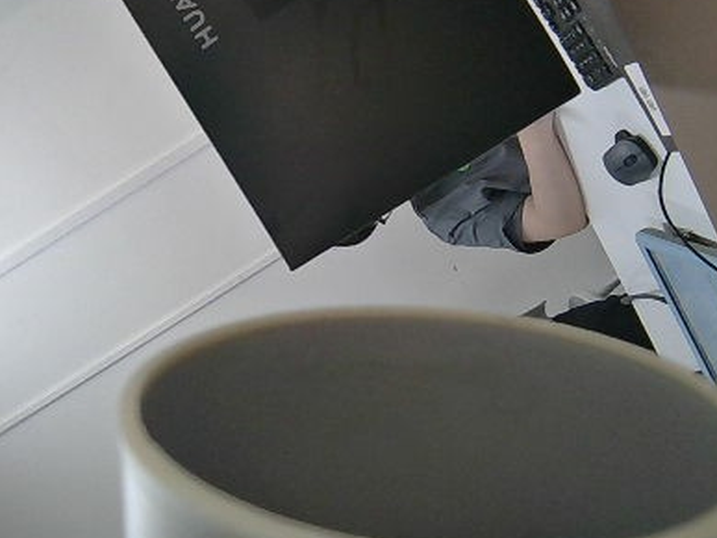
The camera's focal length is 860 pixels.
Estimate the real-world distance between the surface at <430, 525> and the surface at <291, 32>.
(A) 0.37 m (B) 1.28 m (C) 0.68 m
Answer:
(C)
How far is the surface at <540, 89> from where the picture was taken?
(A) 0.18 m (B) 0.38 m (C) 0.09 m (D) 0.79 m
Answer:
(D)
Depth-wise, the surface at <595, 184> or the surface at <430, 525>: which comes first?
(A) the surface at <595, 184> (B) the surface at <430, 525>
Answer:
(B)
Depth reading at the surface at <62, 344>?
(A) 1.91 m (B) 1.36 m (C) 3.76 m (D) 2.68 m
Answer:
(D)
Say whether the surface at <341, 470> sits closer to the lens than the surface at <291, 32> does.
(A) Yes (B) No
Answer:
(A)
